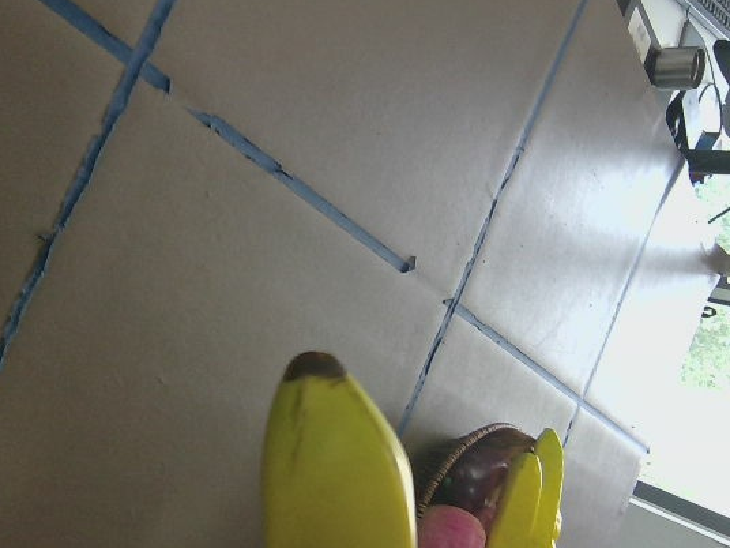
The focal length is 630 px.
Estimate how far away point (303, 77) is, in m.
0.444
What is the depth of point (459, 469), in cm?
63.6
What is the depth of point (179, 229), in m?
0.406
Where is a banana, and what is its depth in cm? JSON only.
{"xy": [335, 476], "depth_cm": 13.4}
